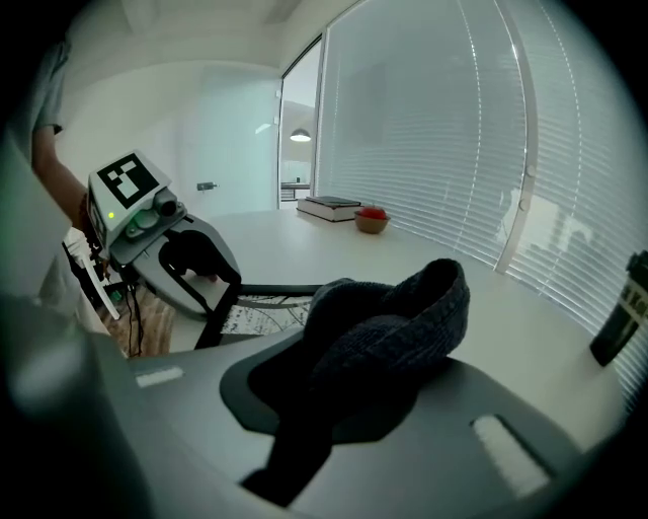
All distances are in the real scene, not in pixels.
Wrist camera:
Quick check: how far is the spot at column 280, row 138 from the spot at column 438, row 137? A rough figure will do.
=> 168 centimetres
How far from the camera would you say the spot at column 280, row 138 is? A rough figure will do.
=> 145 centimetres
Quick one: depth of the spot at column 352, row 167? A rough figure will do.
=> 72 centimetres
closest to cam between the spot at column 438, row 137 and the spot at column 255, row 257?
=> the spot at column 255, row 257
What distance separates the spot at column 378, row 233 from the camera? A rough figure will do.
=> 46 centimetres
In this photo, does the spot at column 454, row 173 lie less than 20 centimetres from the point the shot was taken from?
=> no
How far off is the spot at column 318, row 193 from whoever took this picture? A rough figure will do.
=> 102 centimetres
